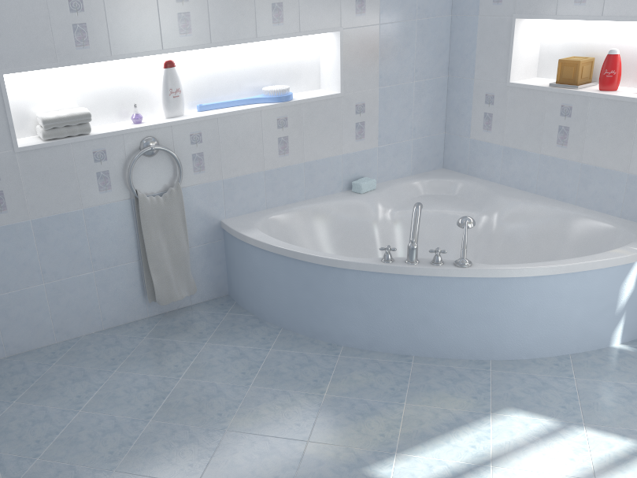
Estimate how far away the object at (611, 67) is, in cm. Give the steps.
Endpoints: (616, 48), (608, 91)
Actual size: about 20.4 cm
Size in pixels = sqrt((616 - 608)^2 + (91 - 48)^2) = 44 px
Focal length: about 700 px
Distance from the camera = focal length * actual size / size in pixels = 700 * 20.4 / 44 = 324.5 cm
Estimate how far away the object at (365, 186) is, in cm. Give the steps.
Endpoints: (351, 185), (376, 185)
Actual size: about 14.4 cm
Size in pixels = 376 - 351 = 25 px
Distance from the camera = focal length * actual size / size in pixels = 700 * 14.4 / 25 = 403.2 cm
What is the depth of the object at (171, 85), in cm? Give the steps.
Endpoints: (168, 60), (174, 117)
Actual size: about 28.8 cm
Size in pixels = sqrt((174 - 168)^2 + (117 - 60)^2) = 57 px
Distance from the camera = focal length * actual size / size in pixels = 700 * 28.8 / 57 = 353.7 cm
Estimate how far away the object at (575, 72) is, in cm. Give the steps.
Endpoints: (551, 86), (594, 57)
Actual size: about 25.5 cm
Size in pixels = sqrt((594 - 551)^2 + (86 - 57)^2) = 52 px
Distance from the camera = focal length * actual size / size in pixels = 700 * 25.5 / 52 = 343.3 cm
